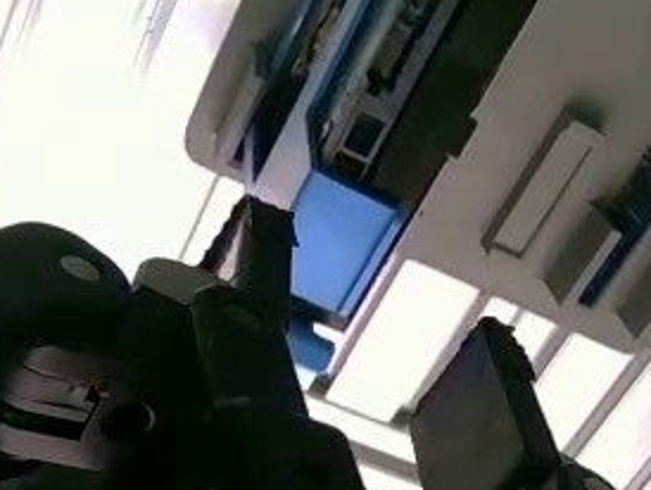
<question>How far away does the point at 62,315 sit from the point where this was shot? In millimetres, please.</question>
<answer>102mm</answer>
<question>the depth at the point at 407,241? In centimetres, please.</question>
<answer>36.4cm</answer>
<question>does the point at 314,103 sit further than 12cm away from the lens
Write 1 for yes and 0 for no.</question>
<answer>1</answer>
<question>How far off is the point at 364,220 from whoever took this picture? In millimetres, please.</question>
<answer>193mm</answer>
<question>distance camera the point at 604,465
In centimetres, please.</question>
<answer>42.5cm</answer>
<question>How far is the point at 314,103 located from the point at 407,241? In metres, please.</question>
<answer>0.151m</answer>
